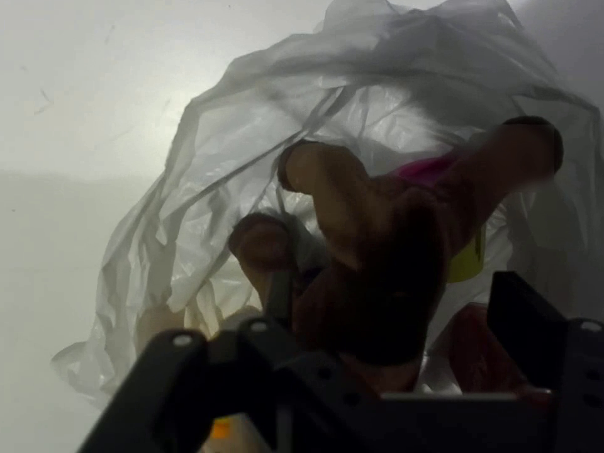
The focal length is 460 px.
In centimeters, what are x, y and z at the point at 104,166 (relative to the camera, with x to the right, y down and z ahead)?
(-11.5, -3.5, 27.1)

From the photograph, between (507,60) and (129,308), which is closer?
(507,60)

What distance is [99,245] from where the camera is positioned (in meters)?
0.285

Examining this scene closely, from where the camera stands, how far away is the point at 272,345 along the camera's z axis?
11.2cm

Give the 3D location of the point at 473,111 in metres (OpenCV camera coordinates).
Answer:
(0.087, -0.059, 0.234)

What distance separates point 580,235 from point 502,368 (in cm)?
8.1

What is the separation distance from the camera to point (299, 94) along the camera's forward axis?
0.685ft

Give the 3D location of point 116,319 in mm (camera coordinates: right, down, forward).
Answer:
(-94, 47, 236)

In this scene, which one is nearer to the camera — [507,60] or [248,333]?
[248,333]

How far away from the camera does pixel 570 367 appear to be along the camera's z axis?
0.095m

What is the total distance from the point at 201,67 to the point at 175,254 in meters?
0.103

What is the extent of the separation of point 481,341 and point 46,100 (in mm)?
273

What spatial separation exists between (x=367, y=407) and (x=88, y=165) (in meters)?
0.242

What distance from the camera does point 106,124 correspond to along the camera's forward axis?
0.265 m

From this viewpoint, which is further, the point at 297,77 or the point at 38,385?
the point at 38,385

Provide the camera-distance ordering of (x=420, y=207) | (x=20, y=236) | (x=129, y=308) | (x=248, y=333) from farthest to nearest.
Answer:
(x=20, y=236)
(x=129, y=308)
(x=420, y=207)
(x=248, y=333)

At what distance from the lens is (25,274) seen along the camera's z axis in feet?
0.960

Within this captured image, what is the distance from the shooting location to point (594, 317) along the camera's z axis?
223mm

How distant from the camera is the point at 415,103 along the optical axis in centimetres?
23.9

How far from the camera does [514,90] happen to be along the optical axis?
0.629 ft

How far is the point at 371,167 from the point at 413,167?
0.073 ft

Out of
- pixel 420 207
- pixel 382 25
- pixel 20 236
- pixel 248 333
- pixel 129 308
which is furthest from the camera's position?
pixel 20 236

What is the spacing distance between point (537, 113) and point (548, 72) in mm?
27
